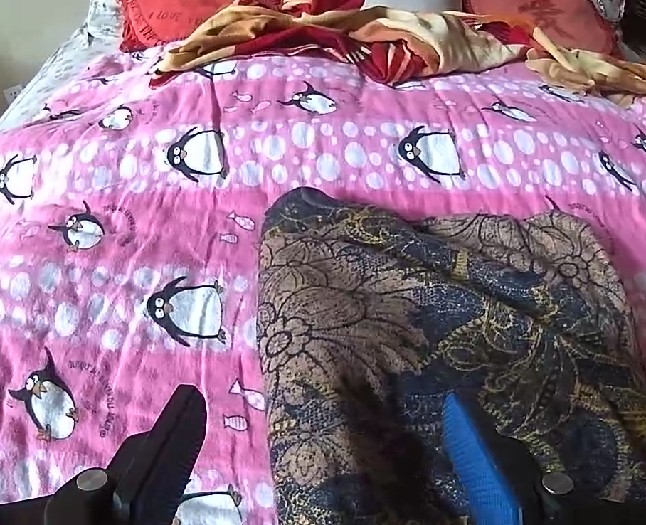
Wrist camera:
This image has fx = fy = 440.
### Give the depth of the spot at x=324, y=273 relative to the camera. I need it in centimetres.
23.4 centimetres

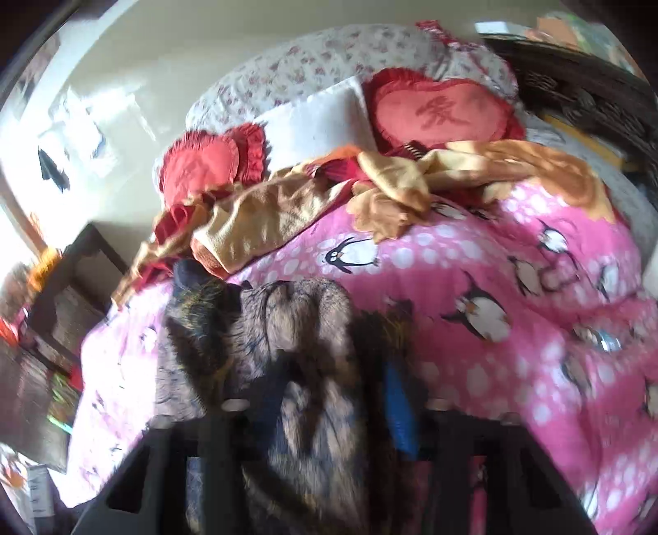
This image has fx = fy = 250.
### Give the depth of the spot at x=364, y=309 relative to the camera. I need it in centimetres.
19.3 centimetres

